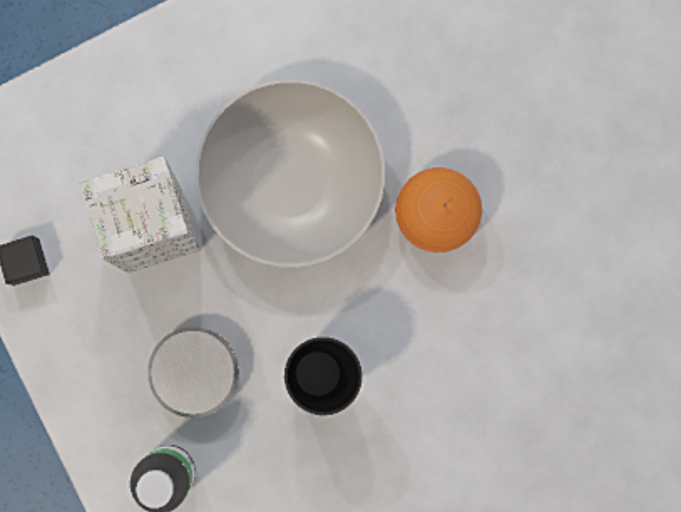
Could you estimate how far the bowl at (290,173) is from the camera? A rough figure will do.
44 in
Camera-to-bottle at (163,479) range? A rough figure will do.
38 in
What is the true 3D distance from the cup at (323,375) to the can at (193,372)? A rough figure will do.
5 in
For this image, determine the depth of the cup at (323,375). A rough figure will do.
44 in
The spot at (454,196) or the spot at (34,452): which one is nearer the camera?
the spot at (454,196)
